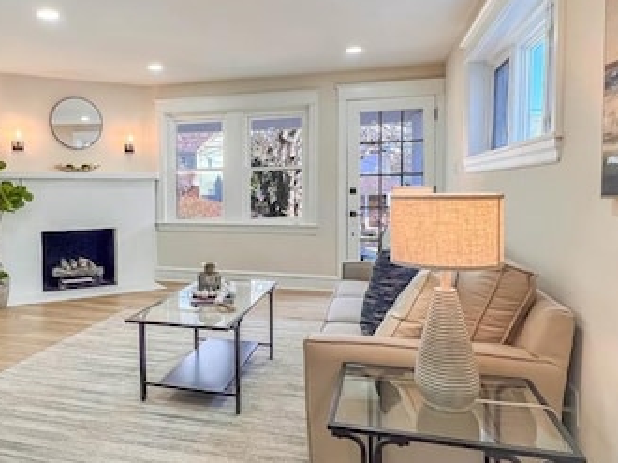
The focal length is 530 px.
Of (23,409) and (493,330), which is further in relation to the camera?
(23,409)

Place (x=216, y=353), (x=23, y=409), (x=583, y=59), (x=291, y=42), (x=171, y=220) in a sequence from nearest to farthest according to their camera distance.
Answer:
(x=583, y=59) → (x=23, y=409) → (x=216, y=353) → (x=291, y=42) → (x=171, y=220)

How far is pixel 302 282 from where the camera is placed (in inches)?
234

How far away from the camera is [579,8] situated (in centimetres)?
188

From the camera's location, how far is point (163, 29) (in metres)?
3.84

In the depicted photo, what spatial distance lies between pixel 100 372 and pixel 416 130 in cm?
394

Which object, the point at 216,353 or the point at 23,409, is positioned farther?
the point at 216,353

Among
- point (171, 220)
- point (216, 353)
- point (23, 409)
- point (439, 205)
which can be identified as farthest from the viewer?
point (171, 220)

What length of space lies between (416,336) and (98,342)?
8.69 ft

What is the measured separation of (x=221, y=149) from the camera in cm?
603

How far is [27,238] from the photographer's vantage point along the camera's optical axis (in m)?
5.07

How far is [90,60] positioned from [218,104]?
5.09ft

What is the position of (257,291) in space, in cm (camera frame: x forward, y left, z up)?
(356, 37, -40)

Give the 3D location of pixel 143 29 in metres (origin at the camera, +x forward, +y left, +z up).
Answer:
(3.81, 1.29, 1.57)

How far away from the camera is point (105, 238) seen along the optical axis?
574 cm

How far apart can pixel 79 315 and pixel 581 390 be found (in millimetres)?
4007

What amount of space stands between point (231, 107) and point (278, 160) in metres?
0.80

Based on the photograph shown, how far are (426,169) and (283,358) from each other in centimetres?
288

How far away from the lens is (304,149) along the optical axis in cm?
586

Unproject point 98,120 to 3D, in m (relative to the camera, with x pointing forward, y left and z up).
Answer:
(5.68, 2.44, 1.28)

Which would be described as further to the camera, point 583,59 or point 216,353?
point 216,353

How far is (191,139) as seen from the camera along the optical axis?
6094 millimetres

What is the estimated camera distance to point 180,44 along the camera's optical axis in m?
4.27
